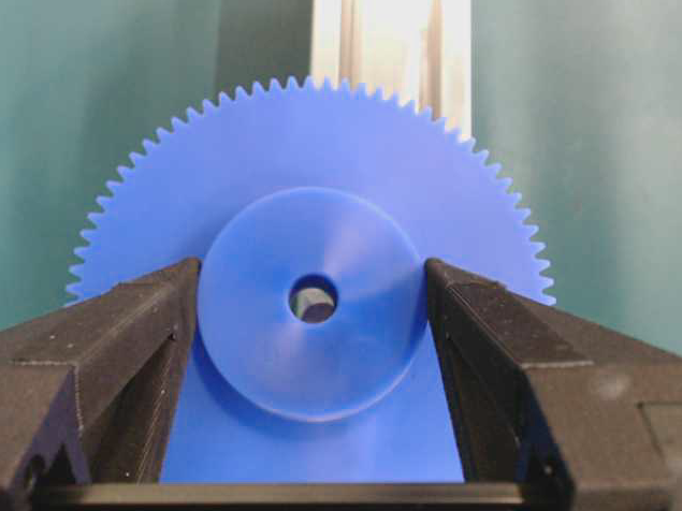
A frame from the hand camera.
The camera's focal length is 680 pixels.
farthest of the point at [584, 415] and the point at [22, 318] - the point at [22, 318]
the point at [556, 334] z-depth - 11cm
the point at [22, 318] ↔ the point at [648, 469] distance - 22cm
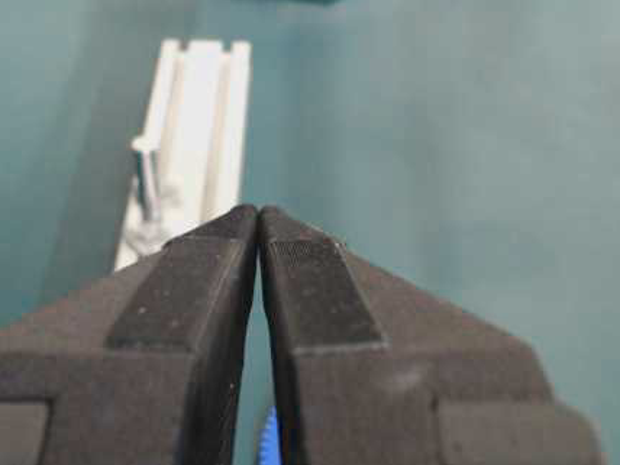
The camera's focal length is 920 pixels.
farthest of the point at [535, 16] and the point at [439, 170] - the point at [535, 16]
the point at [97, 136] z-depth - 59cm
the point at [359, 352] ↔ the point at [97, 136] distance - 52cm
